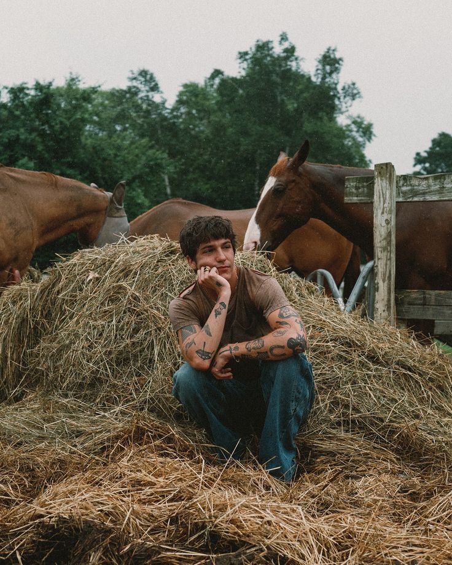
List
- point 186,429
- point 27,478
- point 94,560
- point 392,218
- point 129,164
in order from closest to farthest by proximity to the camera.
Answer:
point 94,560, point 27,478, point 186,429, point 392,218, point 129,164

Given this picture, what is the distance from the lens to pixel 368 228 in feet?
17.9

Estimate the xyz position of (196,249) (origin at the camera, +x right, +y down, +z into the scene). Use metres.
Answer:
(-0.15, -0.17, 3.00)

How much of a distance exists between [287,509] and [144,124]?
120 feet

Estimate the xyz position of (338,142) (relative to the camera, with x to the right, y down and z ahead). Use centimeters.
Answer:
(659, -818, 3450)

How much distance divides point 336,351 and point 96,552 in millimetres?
2291

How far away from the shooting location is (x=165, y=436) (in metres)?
3.07

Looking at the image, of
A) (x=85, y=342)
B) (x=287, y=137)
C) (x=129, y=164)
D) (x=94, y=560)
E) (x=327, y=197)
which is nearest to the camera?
(x=94, y=560)

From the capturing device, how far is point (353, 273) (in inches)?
329

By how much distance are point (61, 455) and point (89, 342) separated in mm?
1175

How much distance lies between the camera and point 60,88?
1249 inches

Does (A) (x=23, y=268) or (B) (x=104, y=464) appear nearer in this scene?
(B) (x=104, y=464)

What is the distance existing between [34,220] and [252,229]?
2.67 meters

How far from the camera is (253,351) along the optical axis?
2818 millimetres

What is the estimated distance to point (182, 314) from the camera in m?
2.99

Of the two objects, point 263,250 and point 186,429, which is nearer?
point 186,429

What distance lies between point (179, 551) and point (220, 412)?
107 cm

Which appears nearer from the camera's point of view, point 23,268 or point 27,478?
point 27,478

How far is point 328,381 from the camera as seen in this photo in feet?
12.2

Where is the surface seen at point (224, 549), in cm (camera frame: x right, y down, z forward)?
(-1, 91, 201)

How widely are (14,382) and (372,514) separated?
3.05 m

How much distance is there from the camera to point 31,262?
36.0ft

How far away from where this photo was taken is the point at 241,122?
34.6 metres
